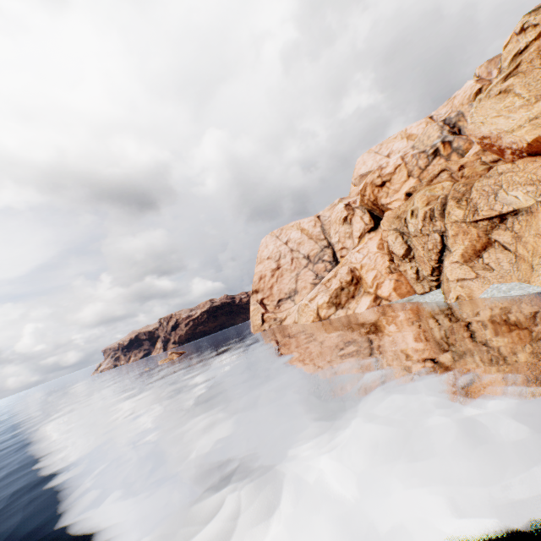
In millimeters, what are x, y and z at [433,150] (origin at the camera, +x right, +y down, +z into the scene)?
(30417, -22516, 50562)

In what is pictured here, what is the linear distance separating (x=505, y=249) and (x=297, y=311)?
40.3m

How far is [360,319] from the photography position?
40562 mm

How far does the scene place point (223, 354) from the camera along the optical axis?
53594 millimetres

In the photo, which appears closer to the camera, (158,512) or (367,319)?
(158,512)

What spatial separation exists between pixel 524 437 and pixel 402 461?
14.3ft

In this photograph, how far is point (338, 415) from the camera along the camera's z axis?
15.8 meters

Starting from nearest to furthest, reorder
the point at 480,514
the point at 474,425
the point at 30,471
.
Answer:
the point at 480,514 < the point at 474,425 < the point at 30,471

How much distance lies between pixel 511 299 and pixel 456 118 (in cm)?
4350

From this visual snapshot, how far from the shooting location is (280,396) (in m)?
22.0

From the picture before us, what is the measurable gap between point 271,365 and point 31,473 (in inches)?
962

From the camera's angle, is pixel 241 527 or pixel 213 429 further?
pixel 213 429

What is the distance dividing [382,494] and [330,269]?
66421mm

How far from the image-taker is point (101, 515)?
1446cm

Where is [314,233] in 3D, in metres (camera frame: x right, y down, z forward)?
(12.66, -10.70, 78.69)

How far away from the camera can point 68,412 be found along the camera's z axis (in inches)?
2042

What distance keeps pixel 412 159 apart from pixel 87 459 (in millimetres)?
65027

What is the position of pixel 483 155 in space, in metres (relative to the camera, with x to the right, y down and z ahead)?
(33.68, -18.08, 42.69)

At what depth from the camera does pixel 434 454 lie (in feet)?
34.5

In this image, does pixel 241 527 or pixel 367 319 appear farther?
pixel 367 319

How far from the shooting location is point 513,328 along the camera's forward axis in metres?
19.0

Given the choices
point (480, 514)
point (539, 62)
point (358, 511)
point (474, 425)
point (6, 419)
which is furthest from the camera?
point (6, 419)

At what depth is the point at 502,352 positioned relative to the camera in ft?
53.1
